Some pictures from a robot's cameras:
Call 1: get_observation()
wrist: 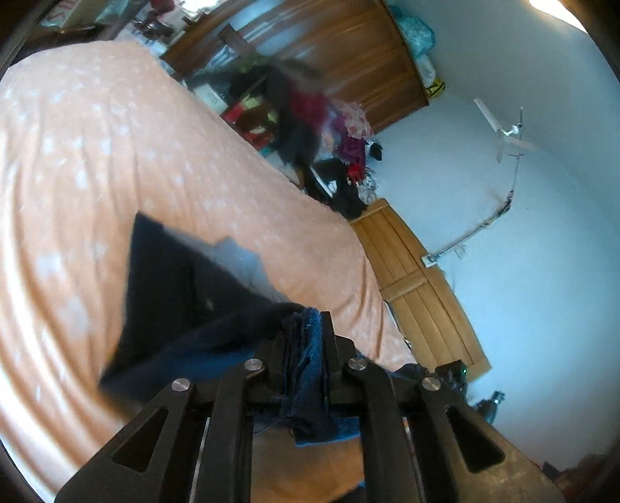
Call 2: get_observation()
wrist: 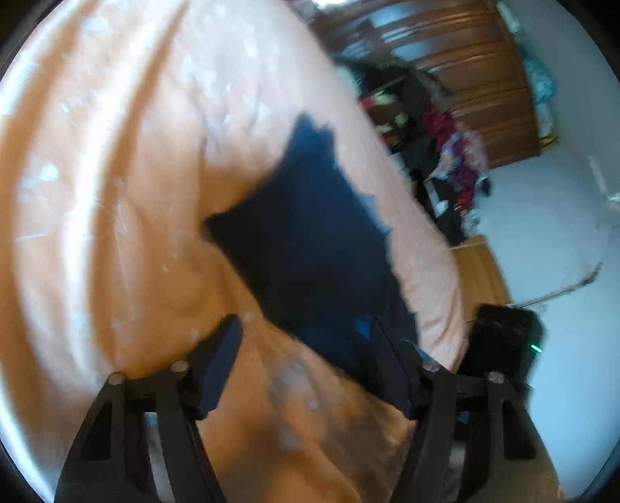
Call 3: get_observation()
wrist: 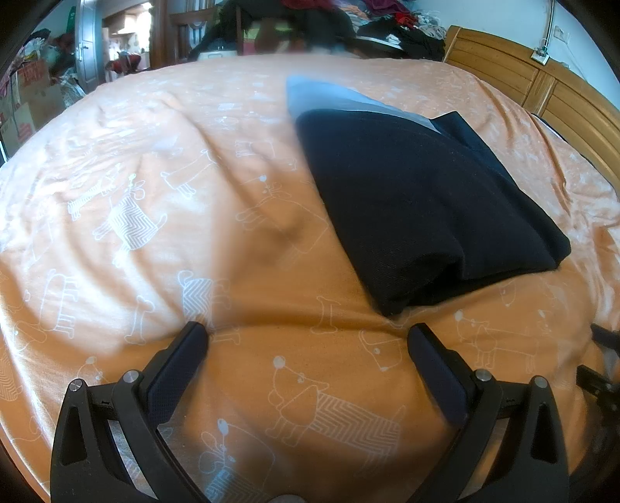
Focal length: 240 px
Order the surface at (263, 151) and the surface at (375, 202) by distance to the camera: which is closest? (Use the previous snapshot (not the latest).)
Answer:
the surface at (263, 151)
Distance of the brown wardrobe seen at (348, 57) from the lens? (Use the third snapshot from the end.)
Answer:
1.573 m
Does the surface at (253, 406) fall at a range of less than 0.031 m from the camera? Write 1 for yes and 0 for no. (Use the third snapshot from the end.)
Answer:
0
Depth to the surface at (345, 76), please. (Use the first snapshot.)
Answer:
1.726 m
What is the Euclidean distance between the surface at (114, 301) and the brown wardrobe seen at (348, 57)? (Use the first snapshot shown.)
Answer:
2.369 m
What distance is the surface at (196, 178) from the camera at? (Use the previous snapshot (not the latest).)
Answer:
0.133 m
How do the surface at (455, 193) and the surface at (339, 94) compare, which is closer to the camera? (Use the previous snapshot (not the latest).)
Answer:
the surface at (339, 94)
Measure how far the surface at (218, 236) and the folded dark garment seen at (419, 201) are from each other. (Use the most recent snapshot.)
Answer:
0.119 m
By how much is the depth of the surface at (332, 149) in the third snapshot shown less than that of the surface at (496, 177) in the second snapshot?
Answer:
1.575 m
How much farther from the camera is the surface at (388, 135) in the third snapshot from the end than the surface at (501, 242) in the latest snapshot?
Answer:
2.070 m
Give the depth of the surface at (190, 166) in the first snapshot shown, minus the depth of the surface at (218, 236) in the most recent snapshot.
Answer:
0.449 m
